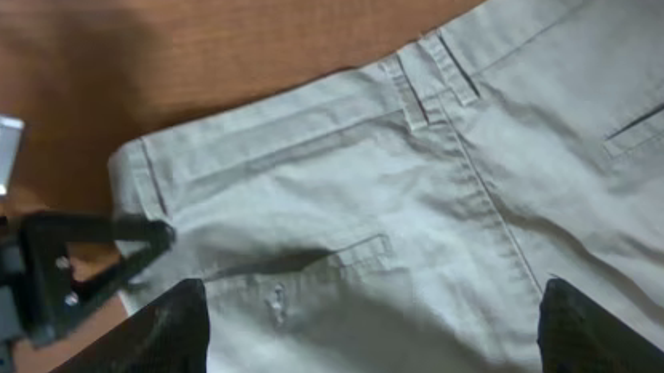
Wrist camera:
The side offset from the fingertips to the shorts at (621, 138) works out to 0.14 m right.
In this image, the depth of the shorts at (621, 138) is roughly 0.29 m.
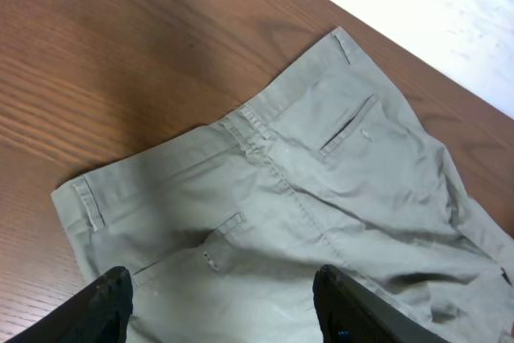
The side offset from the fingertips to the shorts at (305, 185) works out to 0.10 m right.
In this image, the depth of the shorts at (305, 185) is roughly 0.38 m.
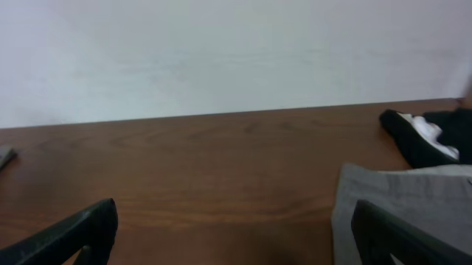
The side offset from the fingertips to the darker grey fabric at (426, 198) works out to 0.30 m right.
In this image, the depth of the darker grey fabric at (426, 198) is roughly 0.37 m.
